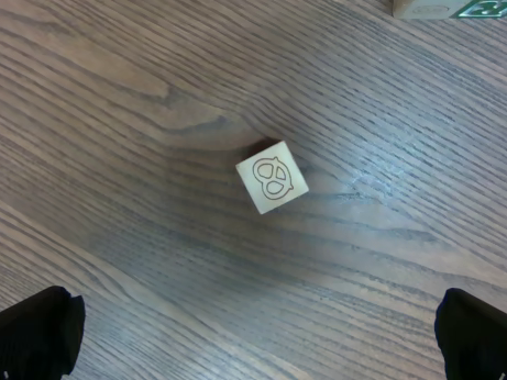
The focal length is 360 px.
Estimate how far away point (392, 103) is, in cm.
21.0
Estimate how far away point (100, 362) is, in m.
0.245
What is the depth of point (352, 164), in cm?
21.6
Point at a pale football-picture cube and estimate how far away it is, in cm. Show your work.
Pixel: (271, 175)
Edges: (259, 152), (284, 202)
Size in pixels = sqrt((284 - 259)^2 + (202 - 152)^2) = 56 px
True size: about 3.0 cm
Distance from the camera = focal length * true size / size in pixels = 360 * 3.0 / 56 = 19.3 cm
